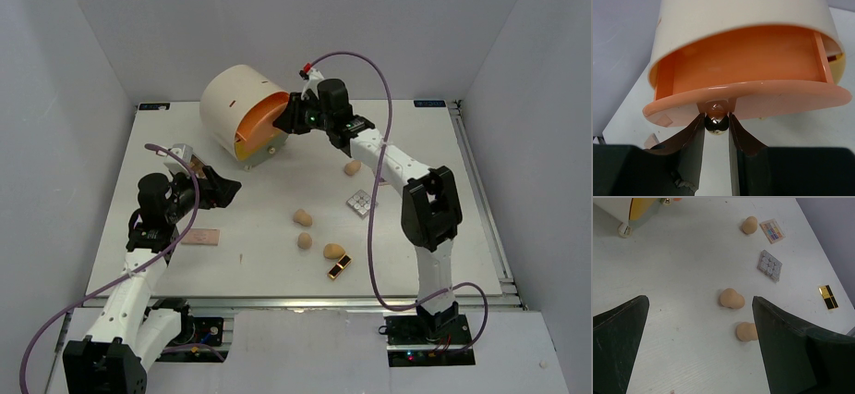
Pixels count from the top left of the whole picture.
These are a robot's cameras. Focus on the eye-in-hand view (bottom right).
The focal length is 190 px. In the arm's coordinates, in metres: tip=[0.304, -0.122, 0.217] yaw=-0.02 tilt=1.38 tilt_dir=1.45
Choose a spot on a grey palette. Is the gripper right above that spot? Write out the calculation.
Grey palette: at (769, 264)
Going straight down, the gripper lands at: (643, 338)
Error right in the picture ≈ 0.295 m
Error up in the picture ≈ 0.214 m
Picture right, in the arm's axes = (cos(yaw), sin(yaw)) = (cos(-0.02), sin(-0.02)) = (1.000, -0.020)
Picture up, in the arm's axes = (-sin(yaw), cos(yaw)) = (0.020, 1.000)
Move = error right × picture right + error up × picture up = 0.295 × (1.000, -0.020) + 0.214 × (0.020, 1.000) = (0.299, 0.208) m
Target = tip + move = (0.304, -0.122) + (0.299, 0.208) = (0.603, 0.086) m
Length of the move = √(0.299² + 0.208²) = 0.364 m
Lined up (within 0.02 m)? 0.364 ≥ 0.02, so no
